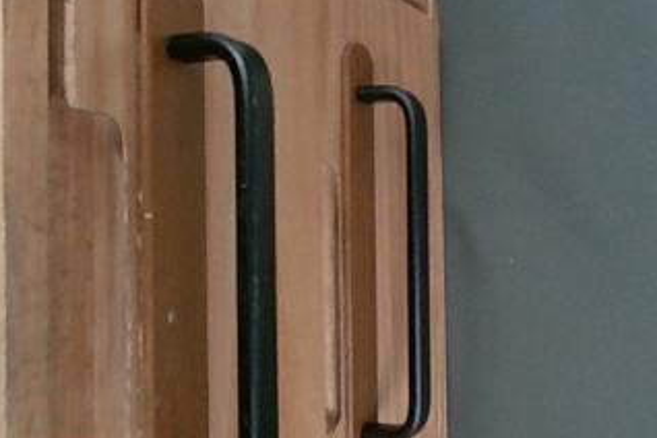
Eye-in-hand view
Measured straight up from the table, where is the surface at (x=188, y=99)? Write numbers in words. Eleven inches
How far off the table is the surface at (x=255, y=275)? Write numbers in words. Eleven inches
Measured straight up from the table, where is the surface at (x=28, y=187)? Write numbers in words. Thirteen inches
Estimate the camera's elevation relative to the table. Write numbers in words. Nineteen inches
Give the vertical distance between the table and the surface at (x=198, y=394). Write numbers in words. Eleven inches
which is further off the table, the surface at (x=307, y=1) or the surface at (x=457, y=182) The surface at (x=307, y=1)
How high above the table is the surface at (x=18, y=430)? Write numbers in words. Thirteen inches
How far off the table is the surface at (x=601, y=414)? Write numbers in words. Zero inches
